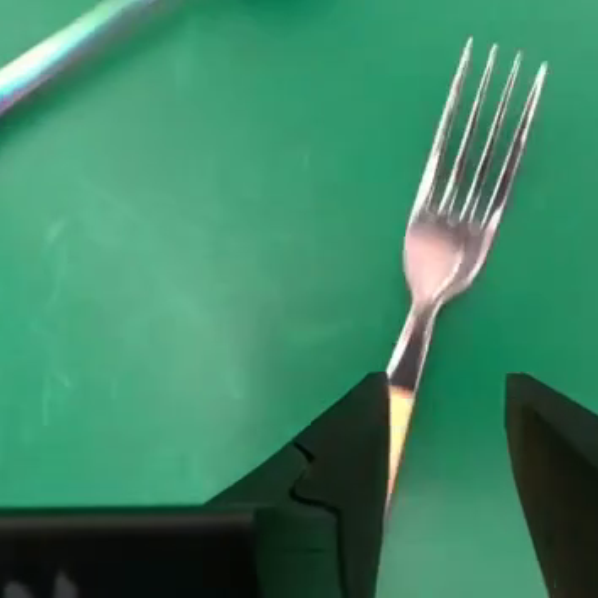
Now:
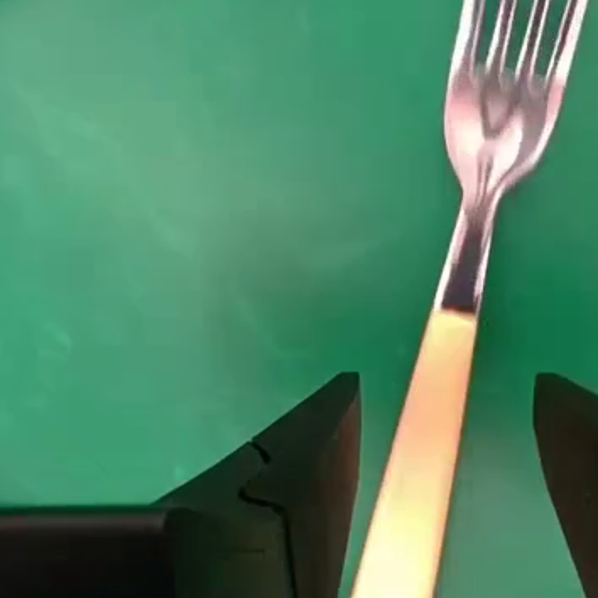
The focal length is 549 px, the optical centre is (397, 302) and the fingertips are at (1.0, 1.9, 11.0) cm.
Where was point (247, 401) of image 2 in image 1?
[225, 445]
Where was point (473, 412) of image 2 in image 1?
[405, 470]
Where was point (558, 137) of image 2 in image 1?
[488, 264]
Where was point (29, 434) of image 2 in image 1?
[23, 461]
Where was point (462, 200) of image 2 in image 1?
[411, 304]
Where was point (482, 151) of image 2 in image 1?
[430, 269]
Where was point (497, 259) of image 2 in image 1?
[434, 350]
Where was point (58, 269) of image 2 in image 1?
[80, 324]
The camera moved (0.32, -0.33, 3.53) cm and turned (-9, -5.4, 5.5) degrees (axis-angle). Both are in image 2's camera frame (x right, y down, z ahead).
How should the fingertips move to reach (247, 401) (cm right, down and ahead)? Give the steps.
Same point in image 1: (225, 445)
Lens distortion: small
Corrected for the turn = (225, 445) rotated by (9, 5.4, -5.5) degrees = (294, 366)
Parallax in x = 294 - 247 = 47 px
Pixels from centre = 294 - 397 = -103 px
Depth = (focal length * move right - pixels from centre * move ahead) / parallax = (549 * 0.32 - (-103) * 3.53) / 47 = (175.68 - (-363.59)) / 47 = 539.27 / 47 = 11.5 cm
Right of the camera = (x - centre x) * depth / focal length = (247 - 397) * 11.5 / 549 = -3.1 cm
Down from the camera = (y - centre y) * depth / focal length = (401 - 302) * 11.5 / 549 = 2.1 cm
From the fingertips = (right, down, depth) - fingertips = (-3.1, 2.1, 11.5) - (1.0, 1.9, 11.0) = (-4.1, 0.2, 0.5) cm
Between the fingers? maybe
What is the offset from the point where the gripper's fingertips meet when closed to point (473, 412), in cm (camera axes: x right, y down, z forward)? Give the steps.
Same point in image 1: (405, 470)
Lens distortion: small
Corrected for the turn = (405, 470) rotated by (9, 5.4, -5.5) degrees = (467, 376)
Parallax in y = 376 - 412 = -36 px
Pixels from centre = 376 - 302 = 74 px
Depth = (focal length * move down - pixels from centre * move ahead) / parallax = (549 * (-0.33) - 74 * 3.53) / (-36) = (-181.17 - 261.22) / (-36) = -442.39 / (-36) = 12.3 cm
Right of the camera = (x - centre x) * depth / focal length = (473 - 397) * 12.3 / 549 = 1.7 cm
Down from the camera = (y - centre y) * depth / focal length = (412 - 302) * 12.3 / 549 = 2.5 cm
From the fingertips = (right, down, depth) - fingertips = (1.7, 2.5, 12.3) - (1.0, 1.9, 11.0) = (0.7, 0.6, 1.3) cm
Between the fingers? maybe
